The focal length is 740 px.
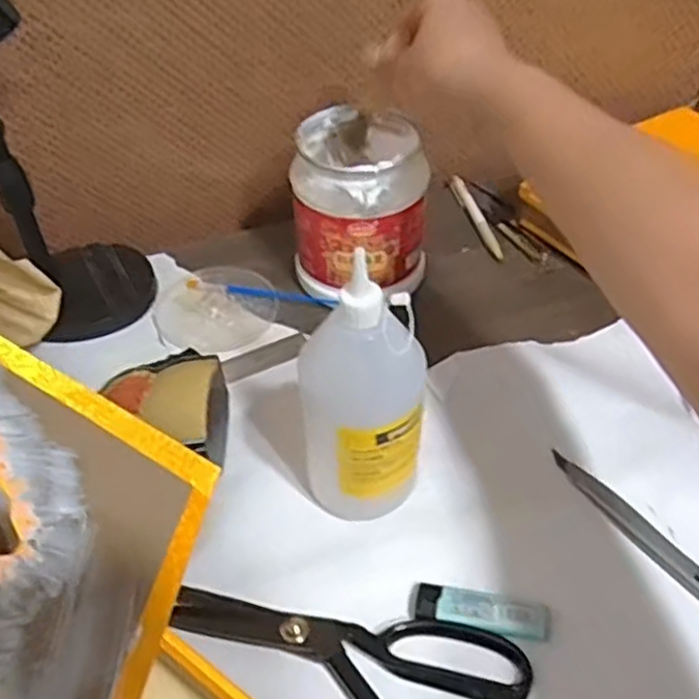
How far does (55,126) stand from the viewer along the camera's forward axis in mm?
663

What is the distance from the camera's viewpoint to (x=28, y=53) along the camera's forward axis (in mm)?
620

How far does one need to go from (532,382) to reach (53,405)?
1.236 ft

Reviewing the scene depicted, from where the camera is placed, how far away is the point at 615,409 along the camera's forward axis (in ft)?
1.753

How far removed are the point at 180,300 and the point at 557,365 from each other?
32.8cm

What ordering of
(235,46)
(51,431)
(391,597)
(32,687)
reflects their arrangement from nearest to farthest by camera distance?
(32,687), (51,431), (391,597), (235,46)

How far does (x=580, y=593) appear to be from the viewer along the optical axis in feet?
1.476

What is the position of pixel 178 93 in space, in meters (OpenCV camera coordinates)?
(-0.156, -0.234, 0.672)

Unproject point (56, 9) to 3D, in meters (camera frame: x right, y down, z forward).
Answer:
(-0.242, -0.281, 0.608)

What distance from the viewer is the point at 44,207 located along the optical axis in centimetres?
70.3

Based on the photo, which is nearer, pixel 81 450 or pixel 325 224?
pixel 81 450

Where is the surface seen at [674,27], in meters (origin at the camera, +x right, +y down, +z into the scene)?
(0.330, -0.327, 0.747)

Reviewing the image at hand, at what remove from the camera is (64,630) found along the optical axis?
0.757 ft

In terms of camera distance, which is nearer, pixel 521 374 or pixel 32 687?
pixel 32 687

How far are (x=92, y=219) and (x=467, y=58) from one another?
430mm

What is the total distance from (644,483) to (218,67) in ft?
1.635

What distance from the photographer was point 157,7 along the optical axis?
0.625m

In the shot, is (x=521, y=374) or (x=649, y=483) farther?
(x=521, y=374)

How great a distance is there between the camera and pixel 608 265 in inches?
14.75

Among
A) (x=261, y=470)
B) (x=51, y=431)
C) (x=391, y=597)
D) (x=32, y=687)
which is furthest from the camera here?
(x=261, y=470)

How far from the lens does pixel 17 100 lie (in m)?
0.640

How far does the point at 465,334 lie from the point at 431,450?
0.459 feet

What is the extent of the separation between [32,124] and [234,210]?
0.661ft
